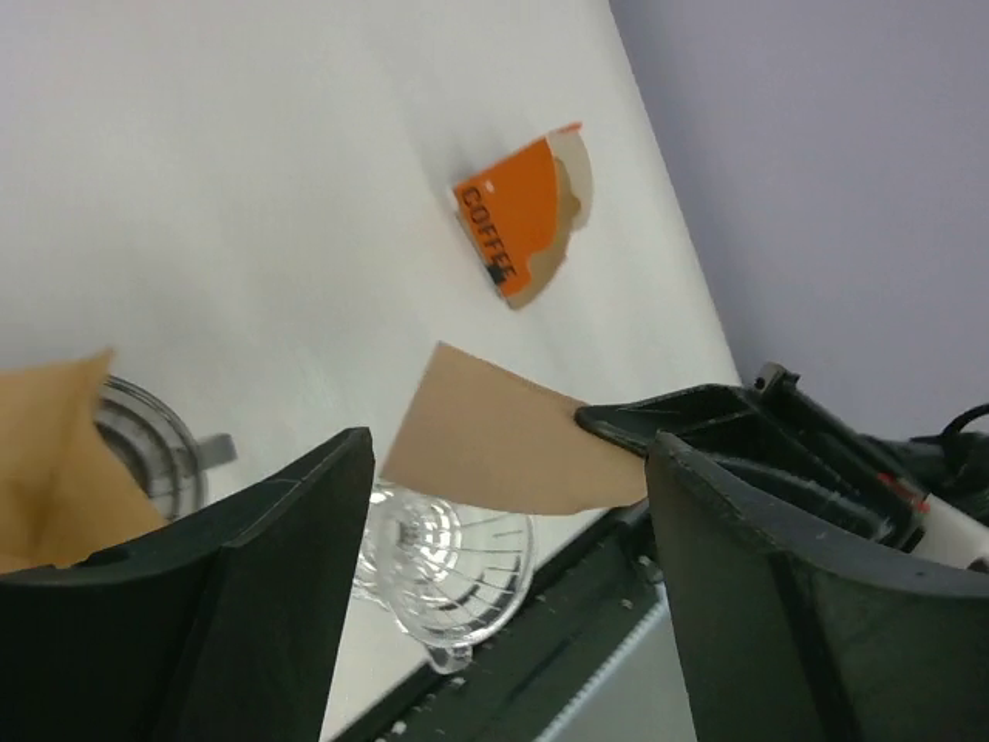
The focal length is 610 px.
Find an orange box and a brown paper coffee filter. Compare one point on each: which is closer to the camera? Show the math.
Orange box: pixel (519, 209), depth ≈ 58.1 cm
Brown paper coffee filter: pixel (73, 503), depth ≈ 25.4 cm
Compare the depths: 25.4 < 58.1
Closer to the camera: brown paper coffee filter
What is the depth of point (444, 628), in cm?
33.5
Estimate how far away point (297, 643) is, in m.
0.101
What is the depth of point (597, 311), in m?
0.742
